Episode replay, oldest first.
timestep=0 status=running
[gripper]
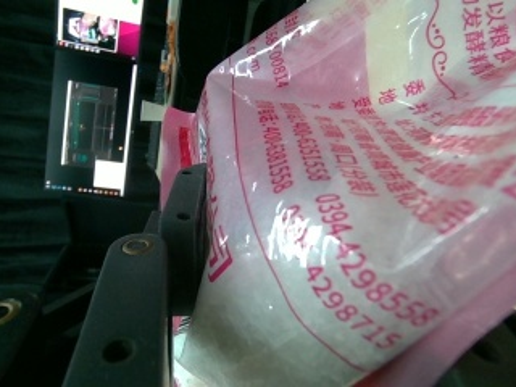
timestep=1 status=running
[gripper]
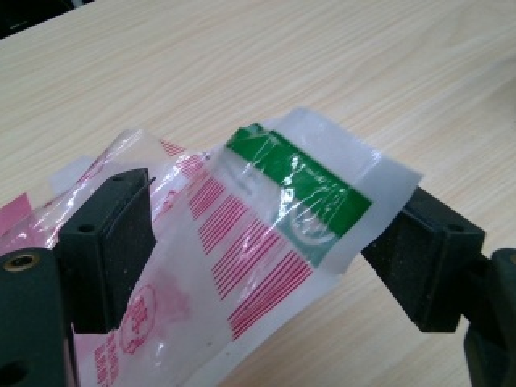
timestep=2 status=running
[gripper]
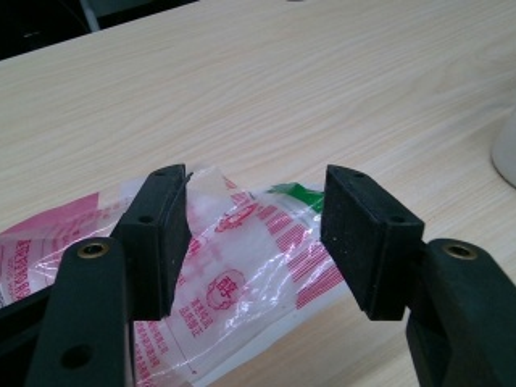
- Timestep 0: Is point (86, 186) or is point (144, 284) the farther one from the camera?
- Point (86, 186).
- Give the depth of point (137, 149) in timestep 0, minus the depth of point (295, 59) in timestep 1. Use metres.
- 1.37m.
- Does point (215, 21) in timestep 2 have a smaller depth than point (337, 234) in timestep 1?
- No.
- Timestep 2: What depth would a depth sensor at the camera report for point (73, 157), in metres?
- 0.28m.
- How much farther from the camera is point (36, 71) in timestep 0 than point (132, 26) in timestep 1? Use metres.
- 1.25m.
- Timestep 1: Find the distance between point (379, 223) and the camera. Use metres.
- 0.08m.
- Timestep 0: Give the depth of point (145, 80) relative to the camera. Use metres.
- 1.60m.
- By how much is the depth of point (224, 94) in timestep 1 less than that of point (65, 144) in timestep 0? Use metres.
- 1.31m.
